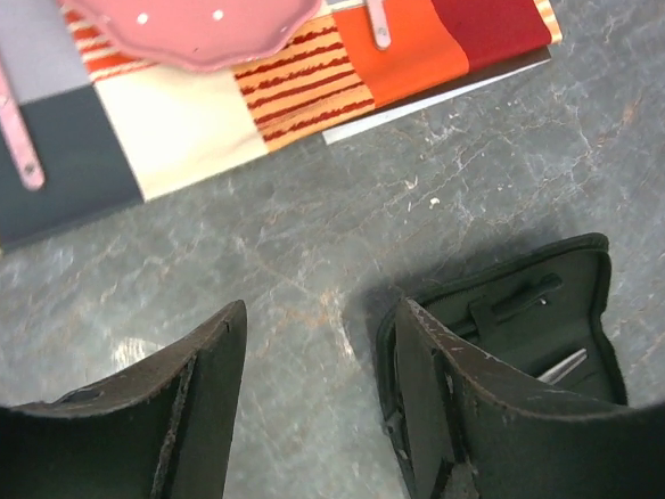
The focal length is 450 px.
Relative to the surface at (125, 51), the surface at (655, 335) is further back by 0.124 m.
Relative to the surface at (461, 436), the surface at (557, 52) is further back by 0.336 m.
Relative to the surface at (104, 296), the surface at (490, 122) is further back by 0.092 m.
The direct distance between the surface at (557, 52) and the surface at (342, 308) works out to 0.311 m.
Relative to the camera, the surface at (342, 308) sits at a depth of 0.341 m.
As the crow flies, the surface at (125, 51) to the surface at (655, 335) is 0.511 m.
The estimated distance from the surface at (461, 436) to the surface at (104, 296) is 0.282 m.
